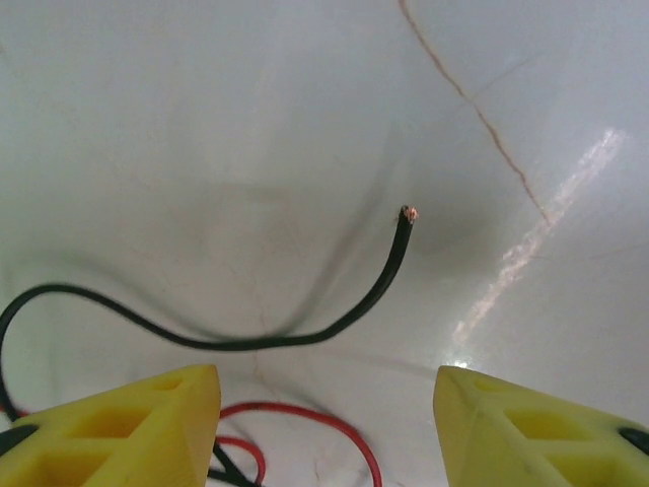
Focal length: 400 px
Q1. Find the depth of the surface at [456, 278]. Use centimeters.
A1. Somewhere near 10.5 cm.

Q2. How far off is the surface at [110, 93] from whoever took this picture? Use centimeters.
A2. Looks like 9.7 cm.

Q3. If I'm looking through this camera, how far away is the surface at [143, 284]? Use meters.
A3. The surface at [143, 284] sits about 0.127 m away.

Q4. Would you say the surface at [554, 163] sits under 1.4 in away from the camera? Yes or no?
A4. No

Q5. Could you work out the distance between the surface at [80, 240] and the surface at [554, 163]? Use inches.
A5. I'd say 5.2 in.

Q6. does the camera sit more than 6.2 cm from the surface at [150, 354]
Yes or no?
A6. Yes

